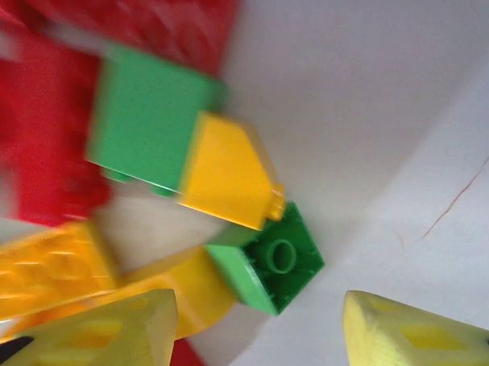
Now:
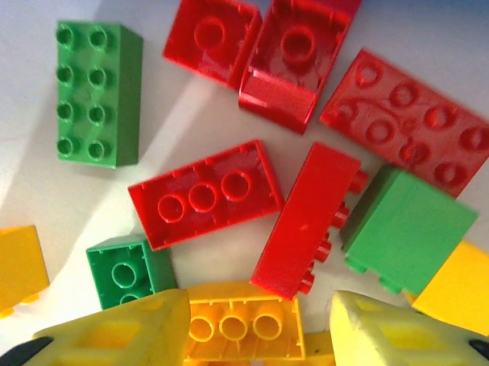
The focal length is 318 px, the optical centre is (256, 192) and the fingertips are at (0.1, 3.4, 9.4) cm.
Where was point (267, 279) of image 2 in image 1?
[26, 211]
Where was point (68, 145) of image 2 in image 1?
out of view
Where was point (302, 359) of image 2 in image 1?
[110, 291]
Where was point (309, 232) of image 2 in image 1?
[43, 146]
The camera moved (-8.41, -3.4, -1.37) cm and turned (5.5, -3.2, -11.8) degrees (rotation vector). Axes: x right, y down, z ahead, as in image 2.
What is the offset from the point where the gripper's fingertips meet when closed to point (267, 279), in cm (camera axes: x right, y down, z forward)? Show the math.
Match in image 1: (26, 211)
Lens distortion: small
With the camera's turn undone = (26, 211) rotated by (-5.5, 3.2, 11.8) degrees = (49, 196)
Parallax in x = 49 − 267 = -218 px
Pixels from centre = 49 − 256 = -207 px
Depth = (focal length × move right − pixels from centre × move ahead) ÷ parallax = (318 × (-8.41) − (-207) × (-1.37)) ÷ (-218) = (-2674.38 − 283.59) ÷ (-218) = -2957.97 ÷ (-218) = 13.6 cm
Right of the camera = (x − centre x) × depth ÷ focal length = (267 − 256) × 13.6 ÷ 318 = 0.5 cm
Down from the camera = (y − centre y) × depth ÷ focal length = (279 − 192) × 13.6 ÷ 318 = 3.7 cm
From the fingertips = (right, down, depth) − fingertips = (0.5, 3.7, 13.6) − (0.1, 3.4, 9.4) = (0.4, 0.3, 4.2) cm
Between the fingers? no
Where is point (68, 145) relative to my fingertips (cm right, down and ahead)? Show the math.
Match in image 1: out of view, so can't triangulate
Depth ≈ 14.8 cm
Right of the camera = (x − centre x) × depth ÷ focal length = (68 − 256) × 14.8 ÷ 318 = -8.7 cm
Down from the camera = (y − centre y) × depth ÷ focal length = (145 − 192) × 14.8 ÷ 318 = -2.2 cm
From the fingertips = (right, down, depth) − fingertips = (-8.7, -2.2, 14.8) − (0.1, 3.4, 9.4) = (-8.8, -5.6, 5.4) cm
Between the fingers? no
